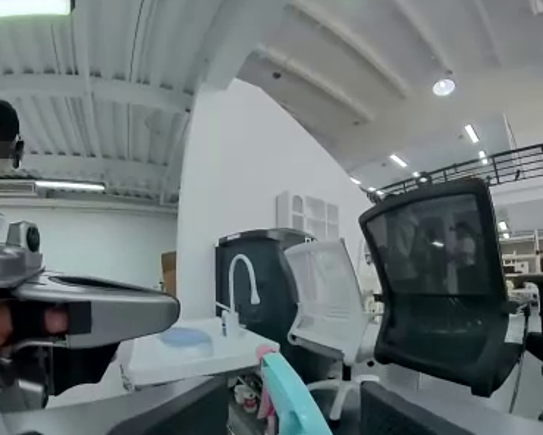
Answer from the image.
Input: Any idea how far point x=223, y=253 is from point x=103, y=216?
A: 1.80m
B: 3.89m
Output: B
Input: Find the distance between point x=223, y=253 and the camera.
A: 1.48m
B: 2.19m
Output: A
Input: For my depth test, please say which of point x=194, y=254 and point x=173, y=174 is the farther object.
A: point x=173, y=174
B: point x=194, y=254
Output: A
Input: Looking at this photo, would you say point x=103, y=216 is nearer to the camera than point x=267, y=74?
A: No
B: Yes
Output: B
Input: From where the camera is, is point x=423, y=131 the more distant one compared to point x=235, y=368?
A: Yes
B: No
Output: A
